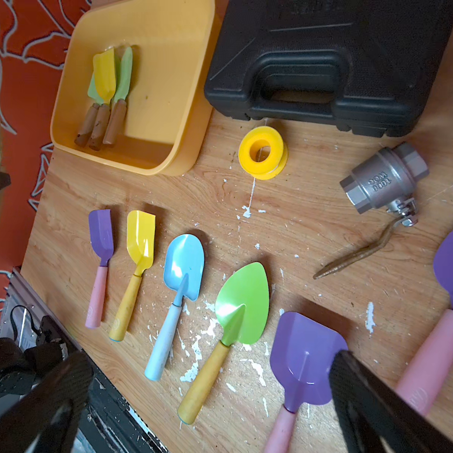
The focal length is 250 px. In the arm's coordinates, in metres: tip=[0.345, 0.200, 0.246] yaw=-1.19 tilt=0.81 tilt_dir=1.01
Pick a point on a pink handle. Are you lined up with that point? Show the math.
Pink handle: at (422, 379)
Spot straight below the gripper: (319, 299)
Error right in the picture ≈ 0.082 m
Error up in the picture ≈ -0.053 m
Picture right, in the arm's axes = (cos(yaw), sin(yaw)) = (cos(-1.19), sin(-1.19)) = (0.372, -0.928)
Picture up, in the arm's axes = (-sin(yaw), cos(yaw)) = (0.928, 0.372)
Move = error right × picture right + error up × picture up = 0.082 × (0.372, -0.928) + (-0.053) × (0.928, 0.372) = (-0.019, -0.096) m
New position = tip + move = (0.345, 0.200) + (-0.019, -0.096) = (0.326, 0.104) m
Length of the move = √((-0.019)² + (-0.096)²) = 0.098 m
Lined up (within 0.02 m)? 0.098 ≥ 0.02, so no
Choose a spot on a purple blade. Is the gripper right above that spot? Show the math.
Purple blade: at (307, 345)
Spot straight below the gripper: (319, 299)
Error right in the picture ≈ -0.014 m
Error up in the picture ≈ -0.046 m
Picture right, in the arm's axes = (cos(yaw), sin(yaw)) = (cos(-1.19), sin(-1.19)) = (0.372, -0.928)
Picture up, in the arm's axes = (-sin(yaw), cos(yaw)) = (0.928, 0.372)
Move = error right × picture right + error up × picture up = -0.014 × (0.372, -0.928) + (-0.046) × (0.928, 0.372) = (-0.048, -0.004) m
New position = tip + move = (0.345, 0.200) + (-0.048, -0.004) = (0.297, 0.196) m
Length of the move = √((-0.048)² + (-0.004)²) = 0.048 m
Lined up (within 0.02 m)? 0.048 ≥ 0.02, so no
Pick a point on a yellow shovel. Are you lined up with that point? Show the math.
Yellow shovel: at (140, 221)
Spot straight below the gripper: (319, 299)
Error right in the picture ≈ -0.267 m
Error up in the picture ≈ 0.103 m
Picture right, in the arm's axes = (cos(yaw), sin(yaw)) = (cos(-1.19), sin(-1.19)) = (0.372, -0.928)
Picture up, in the arm's axes = (-sin(yaw), cos(yaw)) = (0.928, 0.372)
Move = error right × picture right + error up × picture up = -0.267 × (0.372, -0.928) + 0.103 × (0.928, 0.372) = (-0.004, 0.286) m
New position = tip + move = (0.345, 0.200) + (-0.004, 0.286) = (0.341, 0.486) m
Length of the move = √((-0.004)² + 0.286²) = 0.286 m
Lined up (within 0.02 m)? 0.286 ≥ 0.02, so no
